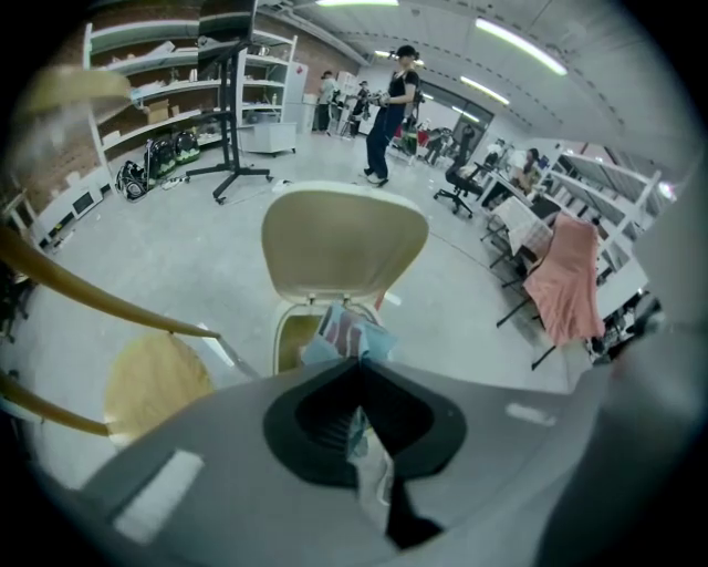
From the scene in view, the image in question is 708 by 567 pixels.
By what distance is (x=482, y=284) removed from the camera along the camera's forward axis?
3.988 feet

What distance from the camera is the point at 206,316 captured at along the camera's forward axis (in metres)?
0.554

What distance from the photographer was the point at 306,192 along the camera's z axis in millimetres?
119

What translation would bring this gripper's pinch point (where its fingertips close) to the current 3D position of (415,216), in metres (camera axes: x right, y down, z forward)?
(0.050, -0.110, 0.042)

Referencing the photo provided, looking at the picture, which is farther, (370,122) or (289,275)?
(370,122)

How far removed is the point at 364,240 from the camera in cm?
17.7

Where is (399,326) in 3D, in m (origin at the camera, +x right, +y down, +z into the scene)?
(0.215, 0.250, 0.780)

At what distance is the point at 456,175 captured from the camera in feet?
6.073

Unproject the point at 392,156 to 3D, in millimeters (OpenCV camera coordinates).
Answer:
(839, -2745, 3353)

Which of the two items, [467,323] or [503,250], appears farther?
[503,250]

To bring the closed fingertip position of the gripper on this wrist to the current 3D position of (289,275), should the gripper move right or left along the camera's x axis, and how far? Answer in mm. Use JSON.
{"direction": "left", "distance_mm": 99}

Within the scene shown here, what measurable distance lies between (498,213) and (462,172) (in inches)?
30.54

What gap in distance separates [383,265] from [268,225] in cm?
15.0

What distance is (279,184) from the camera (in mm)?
1245

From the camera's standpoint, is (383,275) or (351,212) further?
(383,275)

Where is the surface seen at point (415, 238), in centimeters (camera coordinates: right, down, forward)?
(6.7, -4.1, 18.0)

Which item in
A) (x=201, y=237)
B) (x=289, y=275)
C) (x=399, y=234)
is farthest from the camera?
(x=201, y=237)

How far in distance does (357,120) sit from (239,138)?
138.01 inches

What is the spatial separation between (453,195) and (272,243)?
2.737 m

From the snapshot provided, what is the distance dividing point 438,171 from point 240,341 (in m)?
5.501

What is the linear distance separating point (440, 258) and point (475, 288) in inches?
14.37

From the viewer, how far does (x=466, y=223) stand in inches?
77.52

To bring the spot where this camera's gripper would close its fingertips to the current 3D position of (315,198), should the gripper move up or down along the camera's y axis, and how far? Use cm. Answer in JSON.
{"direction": "up", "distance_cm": 11.4}

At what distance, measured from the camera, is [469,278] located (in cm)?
120.3

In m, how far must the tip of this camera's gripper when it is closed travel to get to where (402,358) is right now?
0.685

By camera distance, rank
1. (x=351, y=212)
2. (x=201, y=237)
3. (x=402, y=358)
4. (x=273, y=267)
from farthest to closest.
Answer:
(x=201, y=237)
(x=402, y=358)
(x=273, y=267)
(x=351, y=212)

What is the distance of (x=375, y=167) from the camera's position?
5.774ft
